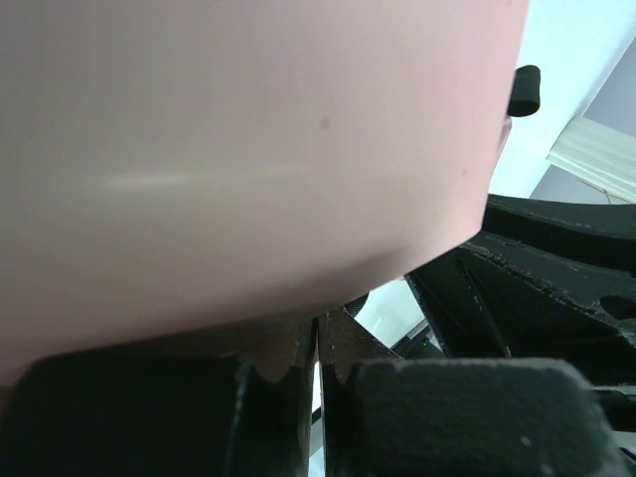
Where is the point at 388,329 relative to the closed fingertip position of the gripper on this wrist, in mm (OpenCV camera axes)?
(88, 91, 348)

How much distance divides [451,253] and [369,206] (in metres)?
0.057

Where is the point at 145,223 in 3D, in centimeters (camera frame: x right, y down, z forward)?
(-2.9, -0.4, 6.4)

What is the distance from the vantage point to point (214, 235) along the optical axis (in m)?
0.071

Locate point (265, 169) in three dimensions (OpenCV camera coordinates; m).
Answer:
(-0.010, -0.014, 0.071)

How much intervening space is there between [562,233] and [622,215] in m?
0.022

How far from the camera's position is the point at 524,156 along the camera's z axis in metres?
0.498

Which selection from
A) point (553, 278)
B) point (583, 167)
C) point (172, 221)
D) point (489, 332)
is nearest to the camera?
point (172, 221)

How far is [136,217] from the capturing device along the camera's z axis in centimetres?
6.3

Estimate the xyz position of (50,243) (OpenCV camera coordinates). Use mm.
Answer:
(-41, 0, 58)

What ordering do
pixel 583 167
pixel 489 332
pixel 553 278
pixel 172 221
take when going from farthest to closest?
pixel 583 167, pixel 489 332, pixel 553 278, pixel 172 221

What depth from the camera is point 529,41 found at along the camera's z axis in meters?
0.279

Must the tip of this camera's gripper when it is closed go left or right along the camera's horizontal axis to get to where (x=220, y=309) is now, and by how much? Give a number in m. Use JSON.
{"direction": "left", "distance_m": 0.019}

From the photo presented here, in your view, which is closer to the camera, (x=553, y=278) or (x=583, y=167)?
(x=553, y=278)

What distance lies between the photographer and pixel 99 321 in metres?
0.068

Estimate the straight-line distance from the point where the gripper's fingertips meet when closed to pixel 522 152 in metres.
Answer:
0.427

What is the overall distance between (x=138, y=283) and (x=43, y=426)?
0.129ft

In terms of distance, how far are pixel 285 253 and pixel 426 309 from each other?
91 millimetres

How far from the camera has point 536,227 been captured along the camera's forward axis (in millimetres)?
134

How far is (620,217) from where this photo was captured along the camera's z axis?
0.131 m

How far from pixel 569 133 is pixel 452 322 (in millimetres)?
592

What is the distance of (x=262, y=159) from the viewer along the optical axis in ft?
0.230

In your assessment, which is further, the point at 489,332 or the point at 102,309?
the point at 489,332

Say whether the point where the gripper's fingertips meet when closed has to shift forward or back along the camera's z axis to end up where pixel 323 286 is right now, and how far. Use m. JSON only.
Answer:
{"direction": "back", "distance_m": 0.058}

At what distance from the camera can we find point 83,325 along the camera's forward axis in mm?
67

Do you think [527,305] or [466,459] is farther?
[527,305]
